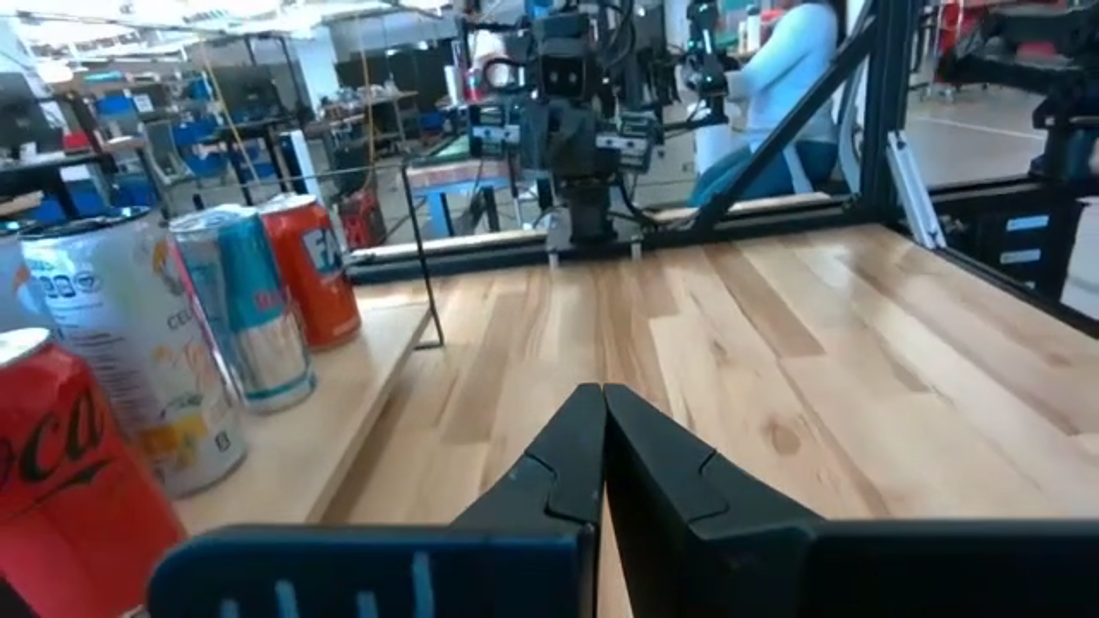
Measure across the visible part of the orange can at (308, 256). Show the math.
True span: about 12.5 cm
Edges: (288, 196), (339, 342)
Span in pixels = sqrt((339 - 288)^2 + (342 - 196)^2) = 155 px
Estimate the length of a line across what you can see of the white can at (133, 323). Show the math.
True span: about 15.4 cm
Edges: (82, 219), (211, 483)
Span in pixels = sqrt((211 - 82)^2 + (483 - 219)^2) = 294 px
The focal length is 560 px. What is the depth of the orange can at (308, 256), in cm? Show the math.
Distance = focal length * true span / span in pixels = 560 * 12.5 / 155 = 45.2 cm
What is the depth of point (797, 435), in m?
0.359
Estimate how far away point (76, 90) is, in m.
3.827
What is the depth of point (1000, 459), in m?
0.313
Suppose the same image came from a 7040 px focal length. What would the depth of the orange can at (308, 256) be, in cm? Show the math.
Distance = focal length * true span / span in pixels = 7040 * 12.5 / 155 = 567.7 cm
